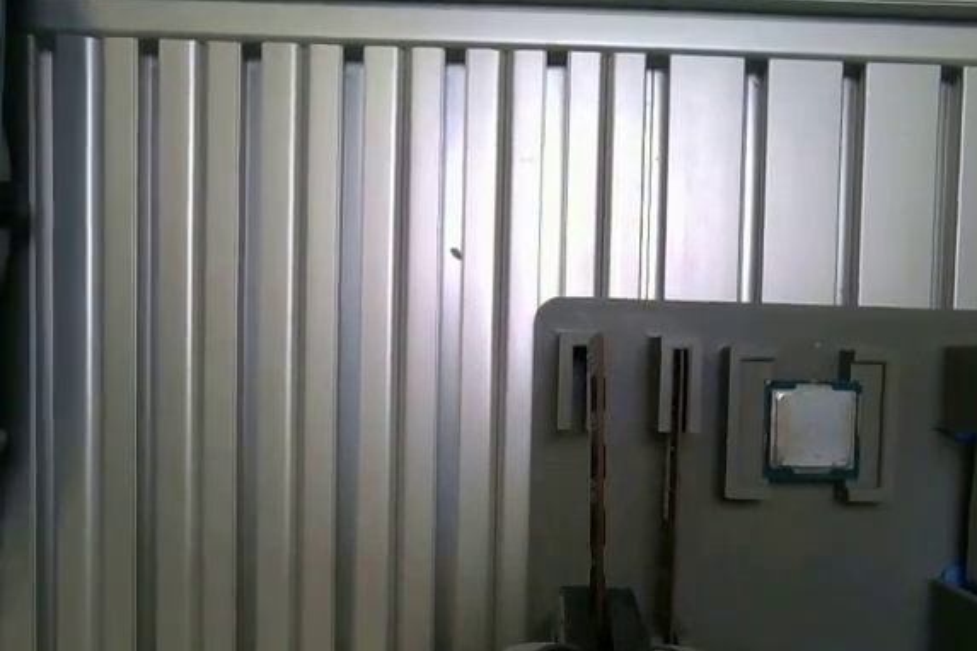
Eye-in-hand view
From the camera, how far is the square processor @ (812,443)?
250 mm.
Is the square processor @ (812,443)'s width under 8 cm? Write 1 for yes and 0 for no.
1
